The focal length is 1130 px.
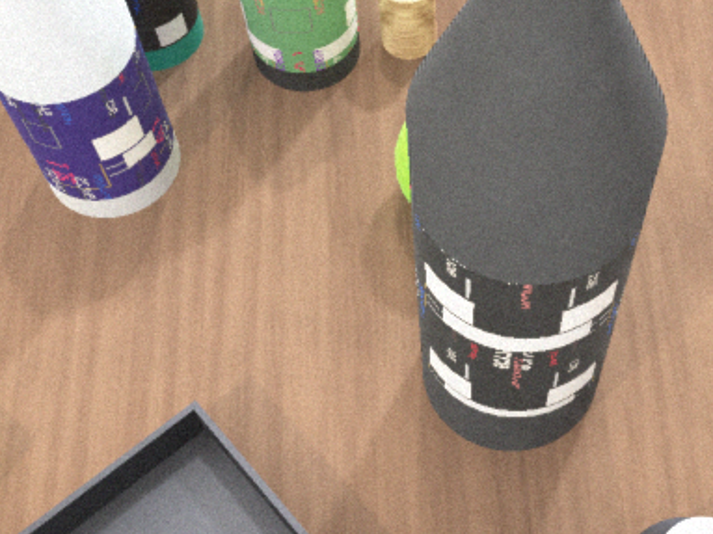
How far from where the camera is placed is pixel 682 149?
53.1 cm

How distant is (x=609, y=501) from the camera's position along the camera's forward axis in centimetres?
45.4

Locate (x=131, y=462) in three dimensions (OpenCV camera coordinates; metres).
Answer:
(-0.086, 0.075, 0.457)

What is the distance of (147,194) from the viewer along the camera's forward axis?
0.532 m

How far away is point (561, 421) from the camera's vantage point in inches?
17.70

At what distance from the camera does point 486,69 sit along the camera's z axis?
283mm

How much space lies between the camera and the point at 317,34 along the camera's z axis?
527mm

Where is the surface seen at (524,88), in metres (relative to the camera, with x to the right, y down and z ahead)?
(0.042, -0.045, 0.280)

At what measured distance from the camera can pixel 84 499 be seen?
453 mm

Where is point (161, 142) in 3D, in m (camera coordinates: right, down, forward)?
(-0.085, -0.055, 0.519)

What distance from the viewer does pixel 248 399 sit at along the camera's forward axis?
48.9cm

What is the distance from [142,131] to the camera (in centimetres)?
50.0
